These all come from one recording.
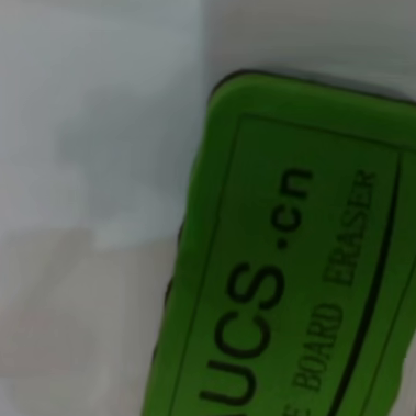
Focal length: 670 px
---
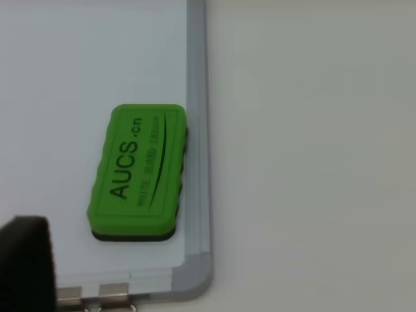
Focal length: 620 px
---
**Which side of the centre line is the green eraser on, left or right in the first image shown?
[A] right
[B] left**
A

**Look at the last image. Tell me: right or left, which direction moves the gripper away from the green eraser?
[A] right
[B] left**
A

